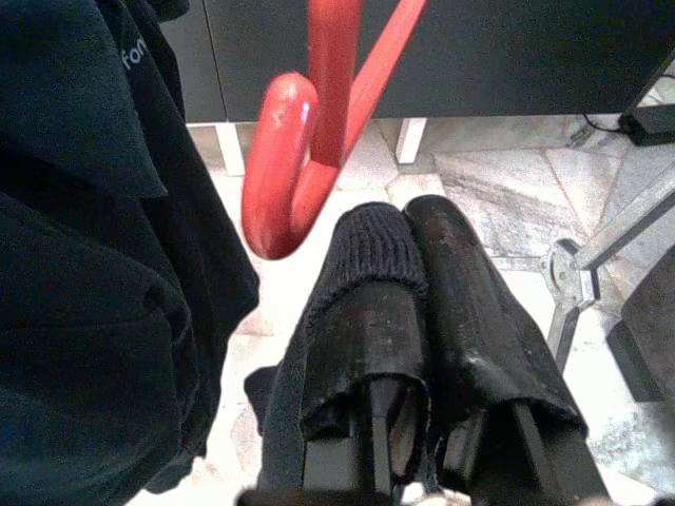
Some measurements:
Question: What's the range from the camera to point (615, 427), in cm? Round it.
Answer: 72 cm

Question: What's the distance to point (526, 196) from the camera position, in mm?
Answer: 974 mm

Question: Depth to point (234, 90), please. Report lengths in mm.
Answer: 699 mm

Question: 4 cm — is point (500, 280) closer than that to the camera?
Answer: nope

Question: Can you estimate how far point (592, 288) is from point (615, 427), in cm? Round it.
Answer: 41 cm

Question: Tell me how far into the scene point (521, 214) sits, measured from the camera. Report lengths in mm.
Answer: 945 mm

